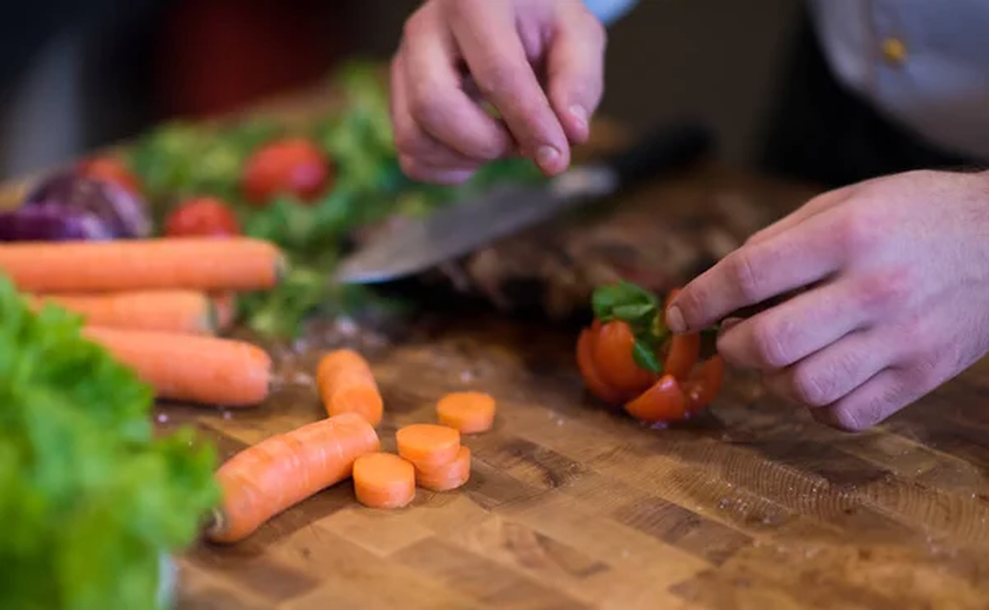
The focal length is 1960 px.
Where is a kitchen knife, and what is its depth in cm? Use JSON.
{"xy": [520, 206], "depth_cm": 124.6}
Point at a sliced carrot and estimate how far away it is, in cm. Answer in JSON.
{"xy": [192, 365], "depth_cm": 101.9}
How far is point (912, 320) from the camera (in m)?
0.918
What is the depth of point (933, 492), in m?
0.951
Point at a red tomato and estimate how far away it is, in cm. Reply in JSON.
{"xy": [285, 172], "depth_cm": 130.9}
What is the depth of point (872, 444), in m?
0.992
